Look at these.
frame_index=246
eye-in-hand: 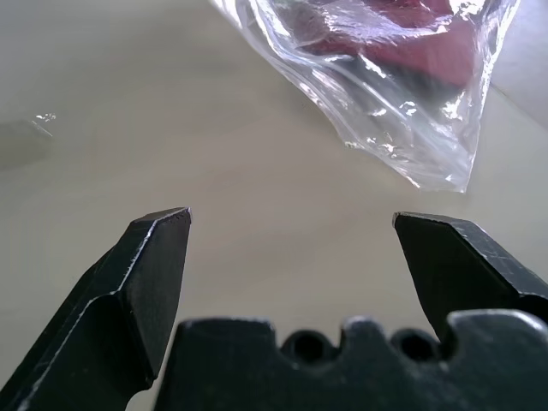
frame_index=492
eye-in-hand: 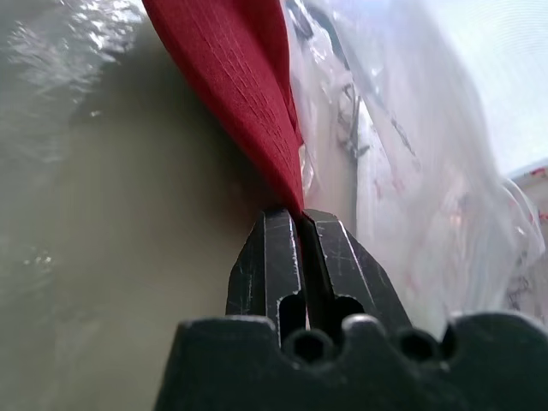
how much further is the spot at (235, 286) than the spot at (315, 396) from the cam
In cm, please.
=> by 2.3 cm
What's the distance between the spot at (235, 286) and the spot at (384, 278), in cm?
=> Close to 3.1 cm.
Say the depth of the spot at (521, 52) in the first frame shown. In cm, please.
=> Close to 26.4 cm.
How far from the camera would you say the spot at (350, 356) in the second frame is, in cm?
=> About 5.4 cm.
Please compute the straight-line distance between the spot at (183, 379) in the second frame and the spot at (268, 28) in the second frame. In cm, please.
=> approx 15.4 cm
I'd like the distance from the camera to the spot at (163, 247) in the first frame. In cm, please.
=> 7.9 cm from the camera.
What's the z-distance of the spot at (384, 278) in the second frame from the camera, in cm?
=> Maybe 6.9 cm.
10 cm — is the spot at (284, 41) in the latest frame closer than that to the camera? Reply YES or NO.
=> NO
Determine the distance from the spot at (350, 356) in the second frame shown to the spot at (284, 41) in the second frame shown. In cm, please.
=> ~15.4 cm
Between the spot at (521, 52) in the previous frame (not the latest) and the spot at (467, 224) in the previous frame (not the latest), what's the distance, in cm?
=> Roughly 27.5 cm in a straight line.
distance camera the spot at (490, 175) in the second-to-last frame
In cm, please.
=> Somewhere near 20.1 cm.
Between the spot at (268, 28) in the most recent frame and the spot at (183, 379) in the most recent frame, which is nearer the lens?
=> Going with the spot at (183, 379) in the most recent frame.
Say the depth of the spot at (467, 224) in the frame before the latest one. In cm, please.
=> Maybe 7.4 cm.
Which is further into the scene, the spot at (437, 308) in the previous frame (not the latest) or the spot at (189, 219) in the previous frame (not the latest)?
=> The spot at (189, 219) in the previous frame (not the latest), by depth.
